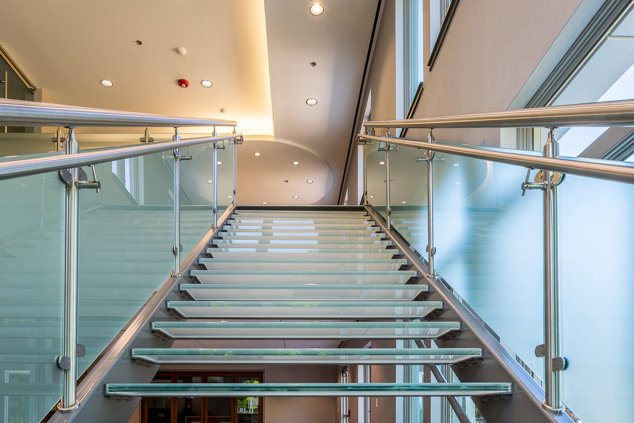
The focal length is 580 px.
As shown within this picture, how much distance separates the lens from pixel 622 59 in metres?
2.20

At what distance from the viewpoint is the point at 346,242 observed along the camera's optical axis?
443cm

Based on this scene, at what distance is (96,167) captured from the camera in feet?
6.60

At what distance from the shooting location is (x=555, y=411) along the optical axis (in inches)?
64.3

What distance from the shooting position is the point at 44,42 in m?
8.52

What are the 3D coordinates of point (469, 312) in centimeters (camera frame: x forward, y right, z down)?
(254, 67, 44)

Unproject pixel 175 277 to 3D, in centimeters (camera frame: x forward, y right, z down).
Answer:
(309, -76, 35)

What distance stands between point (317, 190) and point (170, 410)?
712 cm

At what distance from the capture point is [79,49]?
28.4 feet

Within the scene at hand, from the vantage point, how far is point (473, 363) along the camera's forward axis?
2281 mm

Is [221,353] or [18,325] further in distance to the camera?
[221,353]

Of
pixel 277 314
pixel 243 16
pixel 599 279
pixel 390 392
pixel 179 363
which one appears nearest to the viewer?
pixel 599 279

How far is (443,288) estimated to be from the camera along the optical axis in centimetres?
297

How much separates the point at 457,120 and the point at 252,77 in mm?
8066

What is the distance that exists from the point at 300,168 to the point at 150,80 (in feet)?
17.4

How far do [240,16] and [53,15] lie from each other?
254 centimetres

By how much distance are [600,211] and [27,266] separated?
5.04 ft

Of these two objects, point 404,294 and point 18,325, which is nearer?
point 18,325

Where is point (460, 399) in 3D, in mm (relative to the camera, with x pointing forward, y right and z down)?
(3723, 921, 1209)

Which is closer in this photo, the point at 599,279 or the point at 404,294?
the point at 599,279

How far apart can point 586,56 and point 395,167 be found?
7.15 feet

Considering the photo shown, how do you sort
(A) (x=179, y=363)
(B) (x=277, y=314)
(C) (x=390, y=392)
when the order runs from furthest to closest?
1. (B) (x=277, y=314)
2. (A) (x=179, y=363)
3. (C) (x=390, y=392)

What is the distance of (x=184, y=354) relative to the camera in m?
2.37
